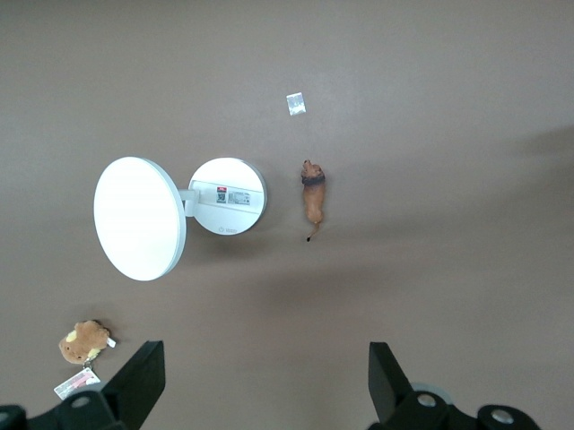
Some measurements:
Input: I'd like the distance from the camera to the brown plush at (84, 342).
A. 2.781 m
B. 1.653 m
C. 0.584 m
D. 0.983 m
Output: C. 0.584 m
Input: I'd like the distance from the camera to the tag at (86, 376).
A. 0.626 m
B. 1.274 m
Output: A. 0.626 m
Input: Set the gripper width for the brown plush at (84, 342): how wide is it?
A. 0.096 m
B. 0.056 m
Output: B. 0.056 m
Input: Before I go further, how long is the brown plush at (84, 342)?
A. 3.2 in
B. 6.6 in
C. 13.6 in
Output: A. 3.2 in
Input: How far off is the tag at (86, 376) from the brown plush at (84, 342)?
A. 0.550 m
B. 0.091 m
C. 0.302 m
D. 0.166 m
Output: B. 0.091 m
